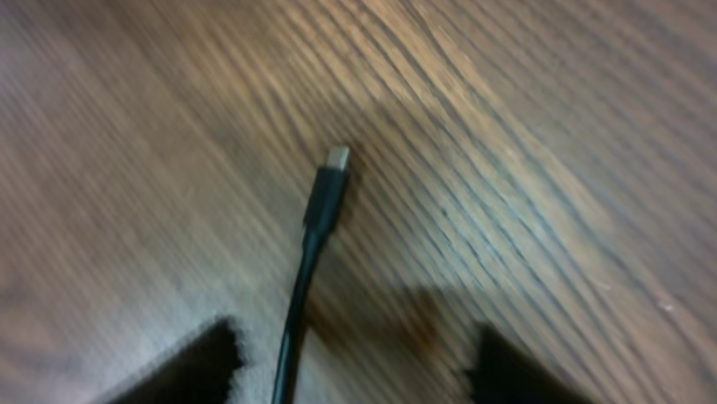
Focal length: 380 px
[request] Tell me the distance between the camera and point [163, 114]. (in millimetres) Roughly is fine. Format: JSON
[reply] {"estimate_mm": 133}
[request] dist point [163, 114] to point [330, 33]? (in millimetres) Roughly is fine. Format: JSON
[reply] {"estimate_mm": 65}
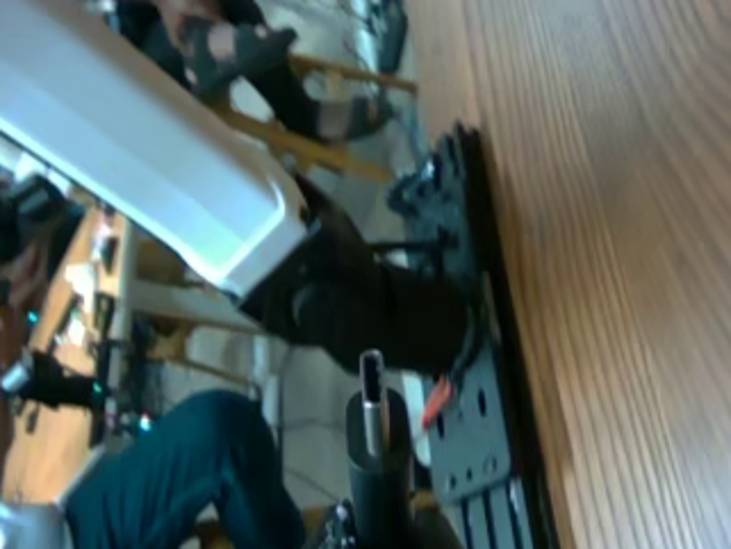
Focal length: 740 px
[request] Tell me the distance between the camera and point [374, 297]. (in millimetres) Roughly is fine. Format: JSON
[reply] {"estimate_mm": 375}
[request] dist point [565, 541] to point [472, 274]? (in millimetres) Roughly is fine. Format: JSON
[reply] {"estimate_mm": 162}
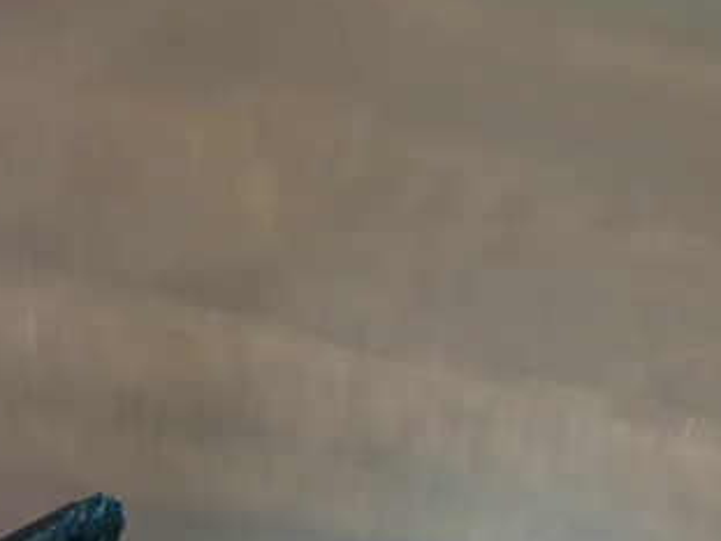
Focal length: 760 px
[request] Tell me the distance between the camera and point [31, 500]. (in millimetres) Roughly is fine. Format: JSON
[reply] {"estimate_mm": 221}
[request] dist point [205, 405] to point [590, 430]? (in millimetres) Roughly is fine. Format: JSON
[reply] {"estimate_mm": 132}
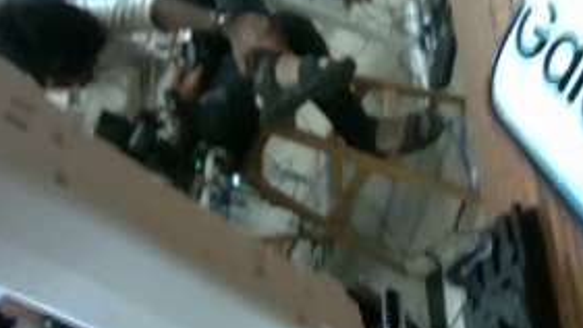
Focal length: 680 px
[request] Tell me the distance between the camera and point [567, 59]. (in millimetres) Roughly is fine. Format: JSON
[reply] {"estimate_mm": 79}
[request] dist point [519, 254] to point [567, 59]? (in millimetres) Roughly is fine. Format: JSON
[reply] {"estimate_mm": 375}
